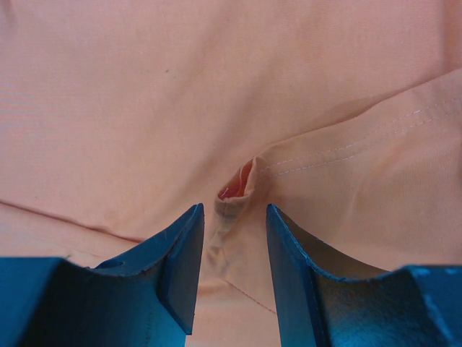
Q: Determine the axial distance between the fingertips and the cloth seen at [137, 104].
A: The cloth seen at [137, 104] is 2.6 in ahead.
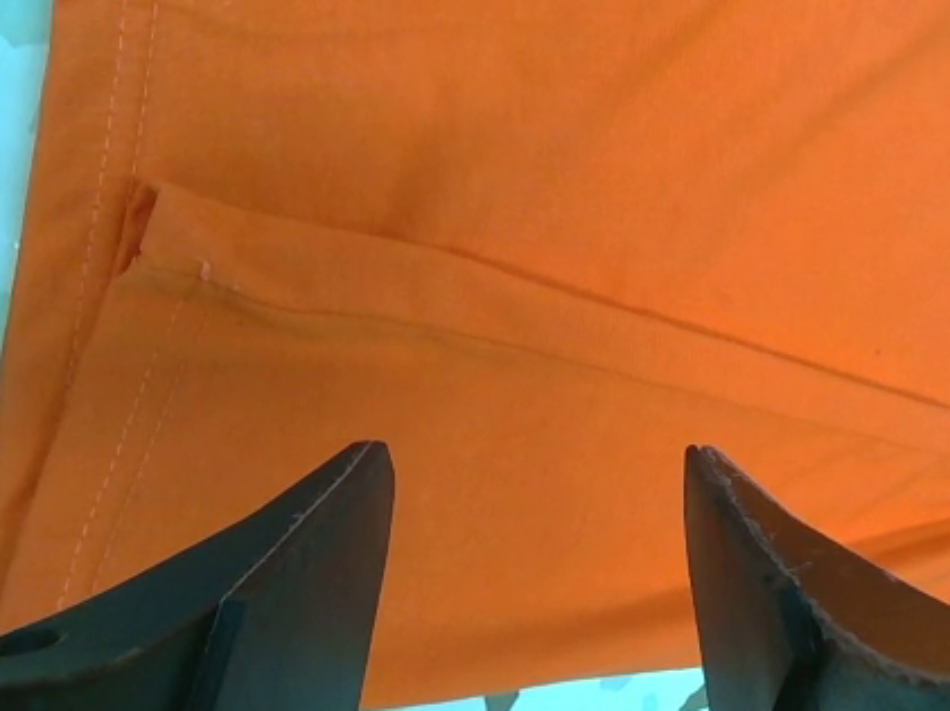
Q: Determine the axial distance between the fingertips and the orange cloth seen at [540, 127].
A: The orange cloth seen at [540, 127] is 3.9 in ahead.
